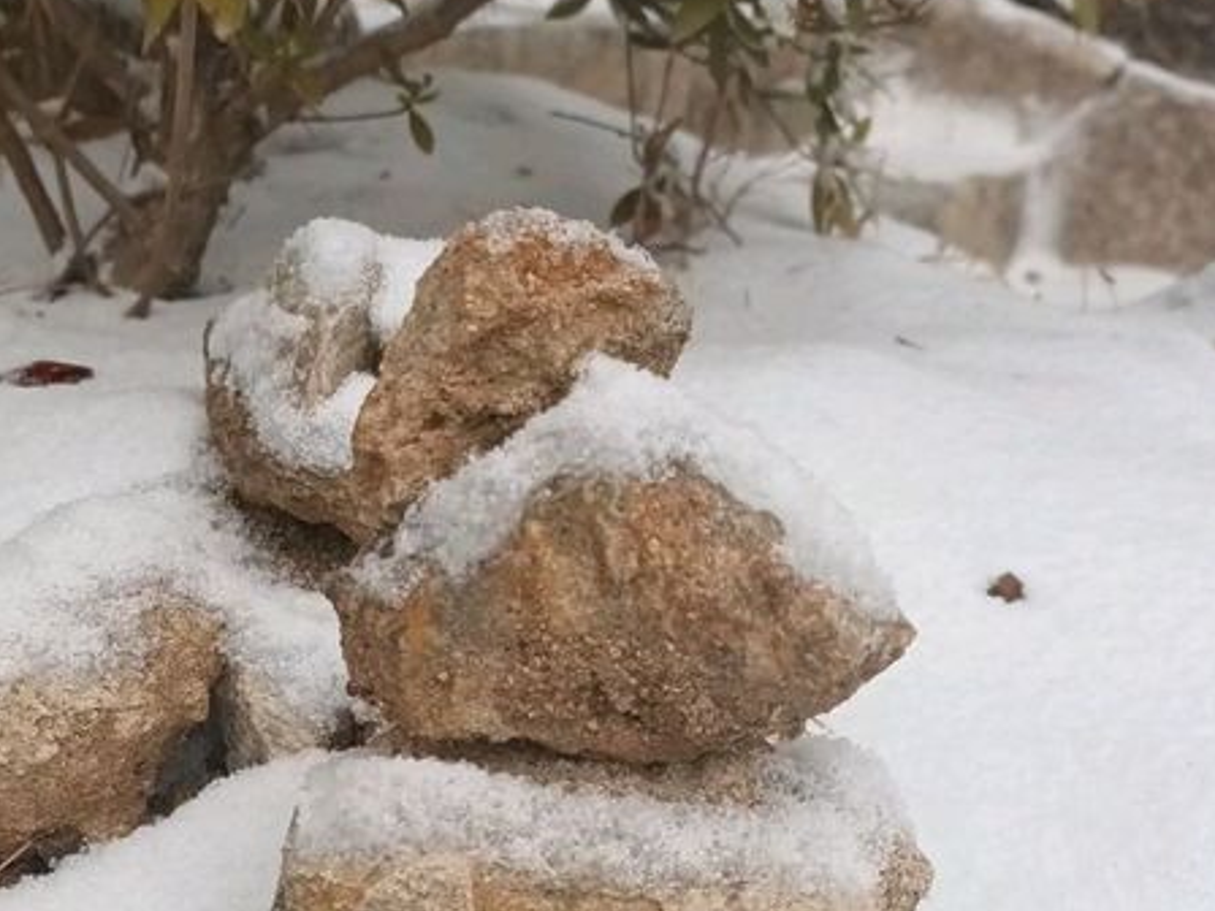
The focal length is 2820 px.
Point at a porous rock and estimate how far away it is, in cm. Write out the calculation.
Pixel: (608, 874)
Opposite edges: (283, 863), (923, 885)
Size in the image = √((923 - 283)² + (885 - 863)²) = 640 px
True size ≈ 20.0 cm
Distance = focal length × true size / size in the image = 2820 × 20.0 / 640 = 88.1 cm
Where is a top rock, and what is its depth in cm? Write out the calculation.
Pixel: (503, 345)
Opposite edges: (356, 459), (638, 250)
Size in the image = √((638 - 356)² + (459 - 250)²) = 351 px
True size ≈ 11.4 cm
Distance = focal length × true size / size in the image = 2820 × 11.4 / 351 = 91.6 cm
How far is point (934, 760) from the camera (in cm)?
113.4
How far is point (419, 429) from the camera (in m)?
0.92
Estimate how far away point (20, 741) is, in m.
1.01
